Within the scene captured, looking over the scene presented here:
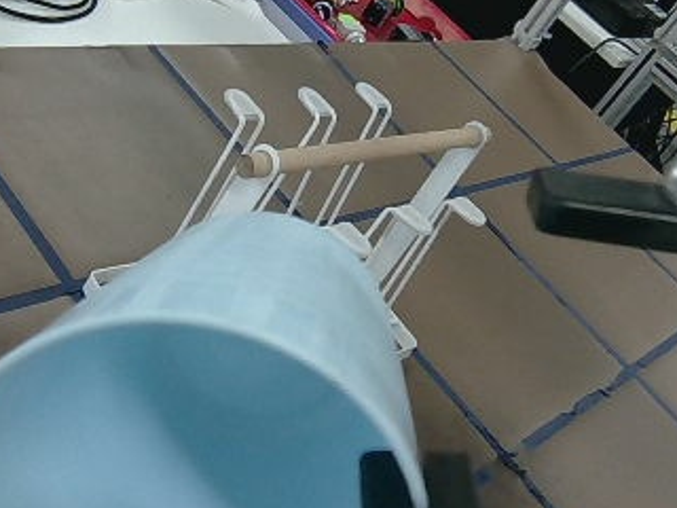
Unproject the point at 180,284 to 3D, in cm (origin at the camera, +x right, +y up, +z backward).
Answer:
(-2.7, -0.5, -17.3)

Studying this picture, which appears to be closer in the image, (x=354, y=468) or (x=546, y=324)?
(x=354, y=468)

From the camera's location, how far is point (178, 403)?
8.89 inches

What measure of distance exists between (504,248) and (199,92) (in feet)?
1.090

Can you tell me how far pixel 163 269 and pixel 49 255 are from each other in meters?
0.486

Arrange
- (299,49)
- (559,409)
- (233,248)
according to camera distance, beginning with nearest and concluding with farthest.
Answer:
(233,248) → (559,409) → (299,49)

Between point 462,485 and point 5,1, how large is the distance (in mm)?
926

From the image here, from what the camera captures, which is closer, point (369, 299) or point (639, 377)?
point (369, 299)

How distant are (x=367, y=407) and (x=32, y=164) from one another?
591mm

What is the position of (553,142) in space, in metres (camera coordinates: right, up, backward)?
(0.271, 0.140, -1.226)

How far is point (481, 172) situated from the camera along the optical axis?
41.62 inches

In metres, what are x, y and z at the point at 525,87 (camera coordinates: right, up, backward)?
(0.254, 0.225, -1.315)

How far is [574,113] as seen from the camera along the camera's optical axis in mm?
1341

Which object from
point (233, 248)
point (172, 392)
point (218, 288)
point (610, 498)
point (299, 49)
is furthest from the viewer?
point (299, 49)

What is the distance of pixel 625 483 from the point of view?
2.596 feet

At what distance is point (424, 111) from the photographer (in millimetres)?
1097

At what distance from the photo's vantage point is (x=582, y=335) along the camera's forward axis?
0.922 m

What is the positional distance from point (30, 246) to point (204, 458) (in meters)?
0.450

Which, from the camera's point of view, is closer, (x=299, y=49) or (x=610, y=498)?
(x=610, y=498)

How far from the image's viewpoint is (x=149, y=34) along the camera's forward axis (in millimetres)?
1056

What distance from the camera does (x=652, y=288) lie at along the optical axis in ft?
3.516

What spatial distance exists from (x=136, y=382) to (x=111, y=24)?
0.876 m

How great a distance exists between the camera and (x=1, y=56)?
0.762m
